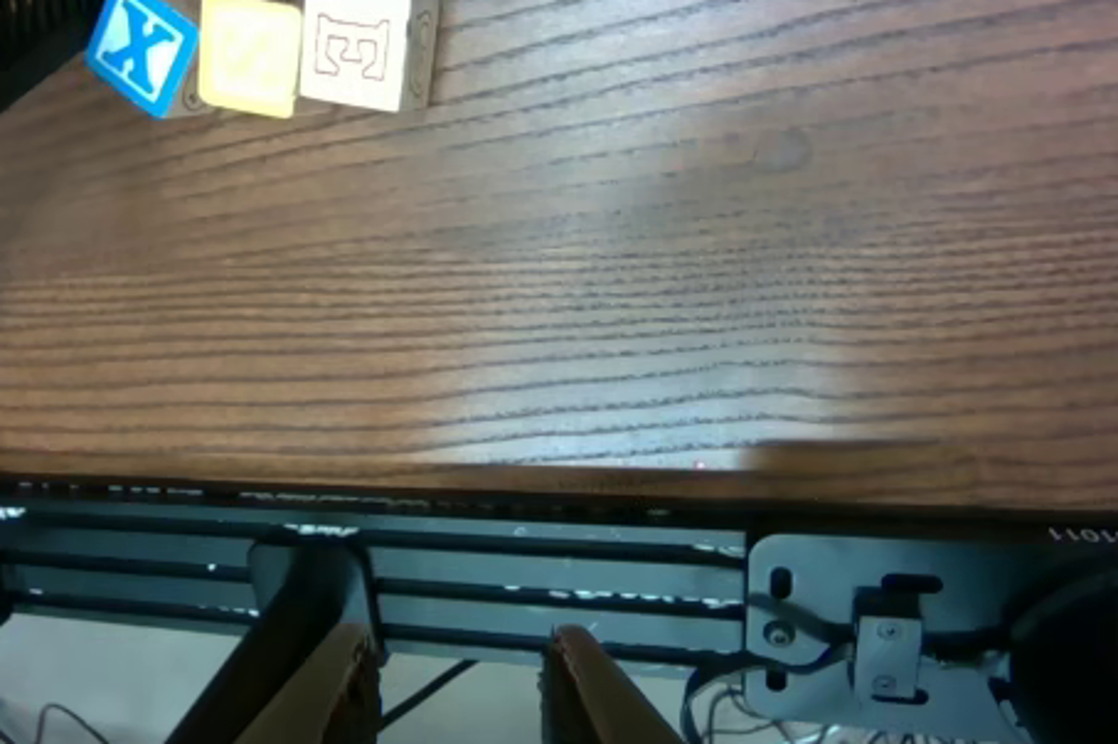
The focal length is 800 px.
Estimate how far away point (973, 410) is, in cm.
23.4
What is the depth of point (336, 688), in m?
0.076
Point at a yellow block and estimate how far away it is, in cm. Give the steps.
Position in the image: (252, 28)
Edge pixels: (242, 108), (253, 1)
Size in pixels = sqrt((253 - 242)^2 + (108 - 1)^2) = 108 px
Physical size ≈ 2.9 cm
Depth = focal length * physical size / size in pixels = 800 * 2.9 / 108 = 21.5 cm
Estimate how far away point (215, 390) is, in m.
0.303
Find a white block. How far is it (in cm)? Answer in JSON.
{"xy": [368, 65], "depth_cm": 21.5}
